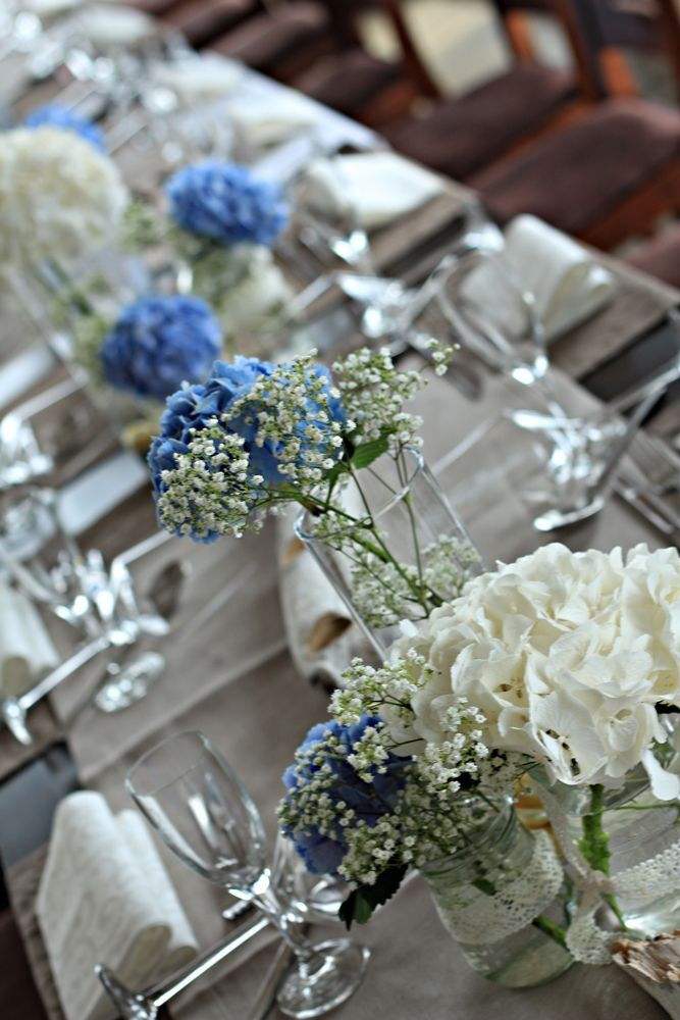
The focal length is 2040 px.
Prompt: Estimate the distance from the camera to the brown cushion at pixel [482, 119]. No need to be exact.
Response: 2.6 meters

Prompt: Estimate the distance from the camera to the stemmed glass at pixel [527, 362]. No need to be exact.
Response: 1.4 meters

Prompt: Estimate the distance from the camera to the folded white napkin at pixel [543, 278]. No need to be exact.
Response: 1.6 meters

